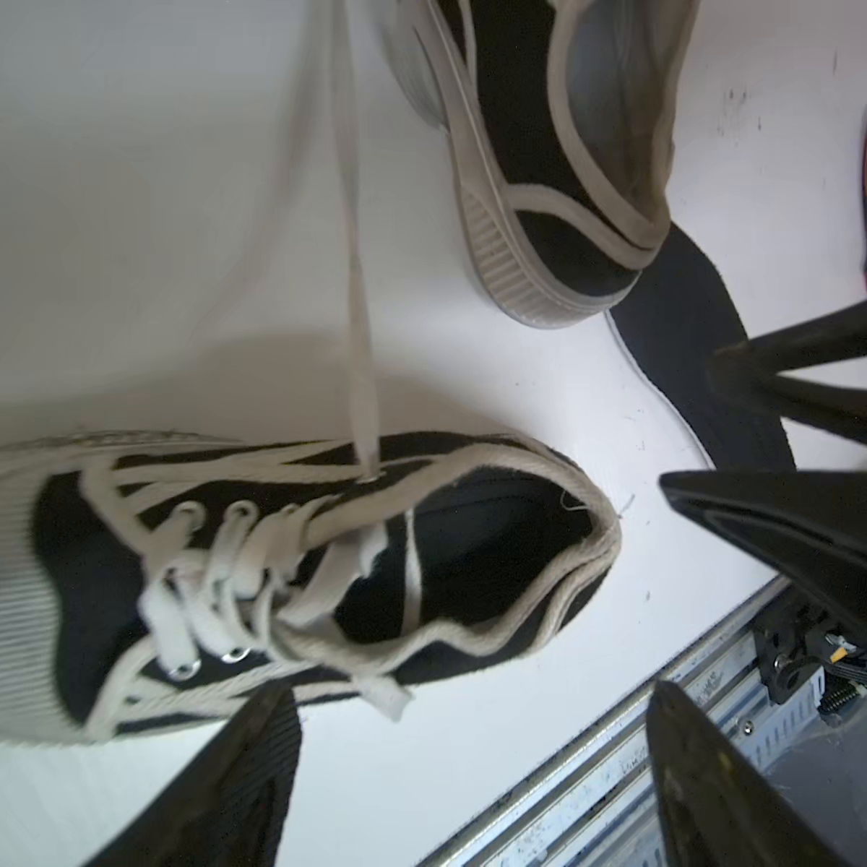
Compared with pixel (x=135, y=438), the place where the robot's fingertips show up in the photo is lower.
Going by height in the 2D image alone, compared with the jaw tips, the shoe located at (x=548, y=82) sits higher.
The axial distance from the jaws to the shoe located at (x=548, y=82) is 12.0 cm.
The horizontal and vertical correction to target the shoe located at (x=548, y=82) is 2.4 cm right and 11.1 cm up.
